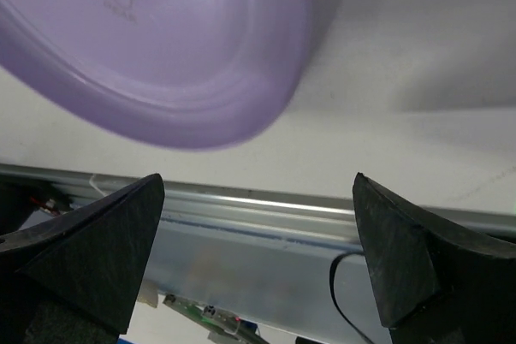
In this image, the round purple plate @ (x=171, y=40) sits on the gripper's left.
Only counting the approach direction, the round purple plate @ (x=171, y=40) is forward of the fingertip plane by 6.8 cm.
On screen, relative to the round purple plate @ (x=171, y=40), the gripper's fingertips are lower.
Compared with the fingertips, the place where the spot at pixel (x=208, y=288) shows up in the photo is lower.
